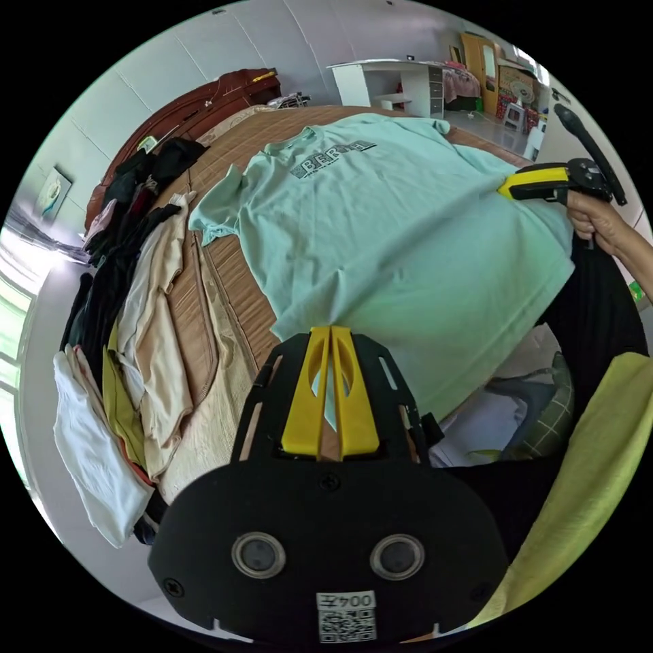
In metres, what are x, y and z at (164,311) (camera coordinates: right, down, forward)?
(-0.315, -0.040, 0.287)

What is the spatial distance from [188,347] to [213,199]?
11.47 inches

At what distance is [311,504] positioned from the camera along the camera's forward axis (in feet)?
0.129

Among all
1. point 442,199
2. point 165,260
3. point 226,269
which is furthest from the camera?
point 165,260

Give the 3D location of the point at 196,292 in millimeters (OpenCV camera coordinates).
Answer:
(-229, -69, 281)

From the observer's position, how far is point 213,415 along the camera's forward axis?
18.0 centimetres

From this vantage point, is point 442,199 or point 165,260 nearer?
point 442,199

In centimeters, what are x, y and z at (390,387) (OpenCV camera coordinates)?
(2.8, 2.4, 8.2)

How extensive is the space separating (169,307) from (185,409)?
0.226 meters

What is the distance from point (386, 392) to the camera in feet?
0.261

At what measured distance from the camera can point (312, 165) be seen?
0.302 meters

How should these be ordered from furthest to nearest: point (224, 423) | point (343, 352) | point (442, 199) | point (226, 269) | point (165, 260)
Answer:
1. point (165, 260)
2. point (226, 269)
3. point (442, 199)
4. point (224, 423)
5. point (343, 352)

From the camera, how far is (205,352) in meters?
0.232

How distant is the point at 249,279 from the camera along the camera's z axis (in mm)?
251

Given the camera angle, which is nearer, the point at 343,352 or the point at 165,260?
the point at 343,352

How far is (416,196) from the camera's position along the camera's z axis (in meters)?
0.214

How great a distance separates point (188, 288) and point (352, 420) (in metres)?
0.368

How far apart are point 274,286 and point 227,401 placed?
145mm

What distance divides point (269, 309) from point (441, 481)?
8.76 inches

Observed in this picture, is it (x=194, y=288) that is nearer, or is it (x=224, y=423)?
(x=224, y=423)

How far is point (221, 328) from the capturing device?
0.236 meters

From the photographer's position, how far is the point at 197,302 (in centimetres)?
27.2

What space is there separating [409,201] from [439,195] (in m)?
0.049
